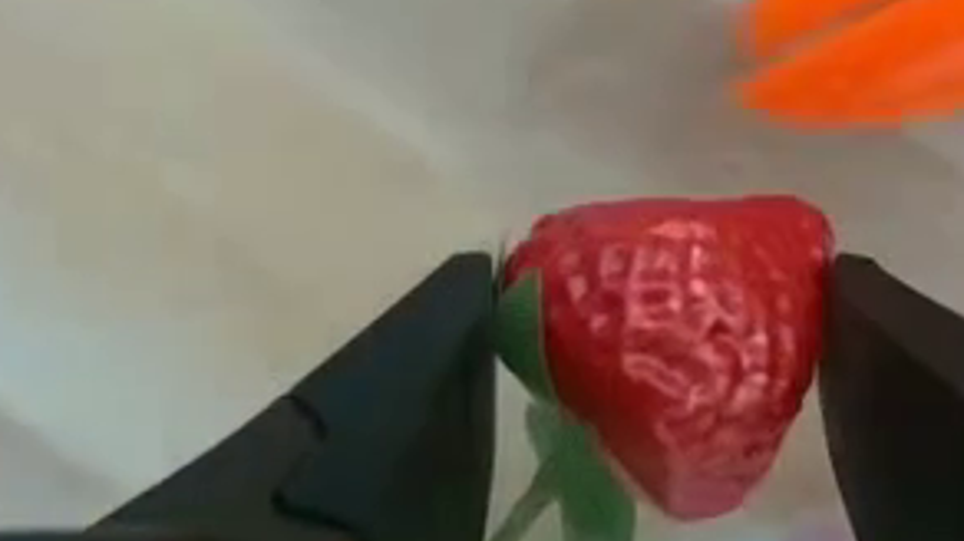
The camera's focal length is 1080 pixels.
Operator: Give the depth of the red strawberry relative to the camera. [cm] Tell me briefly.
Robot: Looking through the camera, the red strawberry is about 9.6 centimeters away.
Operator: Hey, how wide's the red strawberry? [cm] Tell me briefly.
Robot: The red strawberry has a width of 2.5 centimeters.
